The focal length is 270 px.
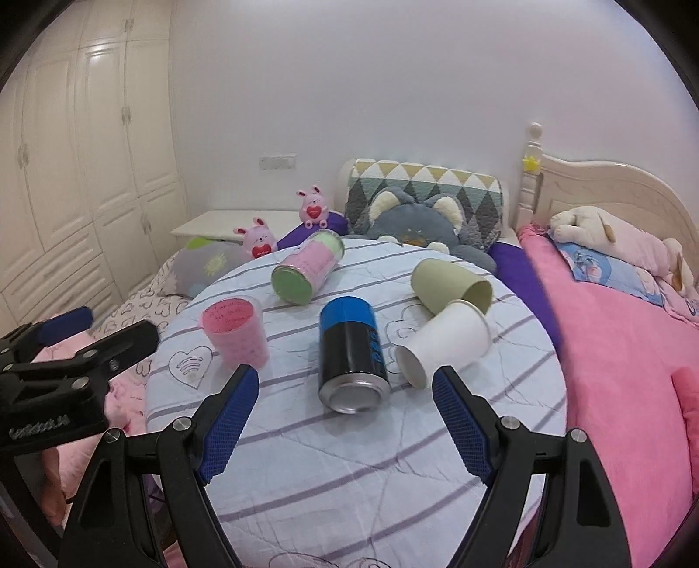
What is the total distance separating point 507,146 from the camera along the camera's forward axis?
903 millimetres

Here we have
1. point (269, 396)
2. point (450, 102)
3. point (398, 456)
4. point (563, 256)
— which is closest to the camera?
point (398, 456)

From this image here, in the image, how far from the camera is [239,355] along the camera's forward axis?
0.269 meters

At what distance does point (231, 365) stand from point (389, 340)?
0.192m

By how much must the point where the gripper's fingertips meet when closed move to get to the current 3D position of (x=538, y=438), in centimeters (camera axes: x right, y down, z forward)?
(6.4, 1.0, -6.5)

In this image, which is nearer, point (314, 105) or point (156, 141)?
point (314, 105)

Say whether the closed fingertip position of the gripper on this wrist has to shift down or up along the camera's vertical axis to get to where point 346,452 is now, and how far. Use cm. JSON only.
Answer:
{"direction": "down", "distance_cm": 10.1}

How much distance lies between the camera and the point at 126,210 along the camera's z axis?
1324 mm

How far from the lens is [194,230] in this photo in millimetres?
1423

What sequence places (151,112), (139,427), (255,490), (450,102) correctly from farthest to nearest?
(151,112)
(450,102)
(139,427)
(255,490)

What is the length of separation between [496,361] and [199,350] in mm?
377

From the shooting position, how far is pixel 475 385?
0.863ft

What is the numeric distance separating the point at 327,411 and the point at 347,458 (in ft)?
0.178

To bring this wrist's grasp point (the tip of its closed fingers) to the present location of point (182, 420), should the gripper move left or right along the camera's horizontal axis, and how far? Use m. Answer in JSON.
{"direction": "left", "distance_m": 0.056}

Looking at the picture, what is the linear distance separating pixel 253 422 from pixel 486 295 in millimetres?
321

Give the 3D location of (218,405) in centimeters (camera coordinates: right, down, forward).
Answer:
(-4.4, 3.8, 8.3)

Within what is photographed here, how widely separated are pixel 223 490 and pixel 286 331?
21.3 cm

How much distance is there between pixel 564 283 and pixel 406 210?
64.7cm

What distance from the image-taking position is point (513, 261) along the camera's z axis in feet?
2.636

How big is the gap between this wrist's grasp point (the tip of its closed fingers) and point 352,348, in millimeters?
112

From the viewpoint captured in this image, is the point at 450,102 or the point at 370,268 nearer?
the point at 370,268

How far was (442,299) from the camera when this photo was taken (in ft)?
1.068

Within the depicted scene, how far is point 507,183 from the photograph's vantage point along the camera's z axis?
3.294 ft

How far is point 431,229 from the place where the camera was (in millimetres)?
933

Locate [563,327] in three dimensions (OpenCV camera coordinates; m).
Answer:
(0.592, 0.077, 0.546)

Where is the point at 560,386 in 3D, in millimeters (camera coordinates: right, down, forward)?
(270, 109, 242)

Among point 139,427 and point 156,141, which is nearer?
point 139,427
